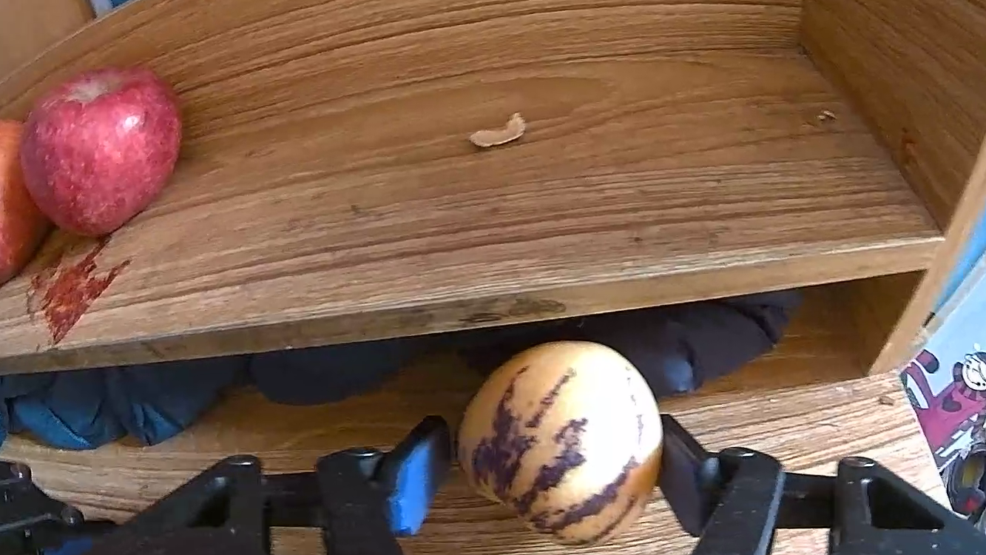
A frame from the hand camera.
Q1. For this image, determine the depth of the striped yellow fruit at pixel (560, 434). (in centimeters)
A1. 10.9 cm

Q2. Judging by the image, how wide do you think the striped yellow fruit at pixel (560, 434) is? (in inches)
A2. 1.7 in

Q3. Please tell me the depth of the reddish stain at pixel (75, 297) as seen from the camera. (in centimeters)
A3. 14.3 cm

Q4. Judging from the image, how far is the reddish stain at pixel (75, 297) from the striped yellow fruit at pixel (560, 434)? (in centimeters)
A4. 17.5 cm

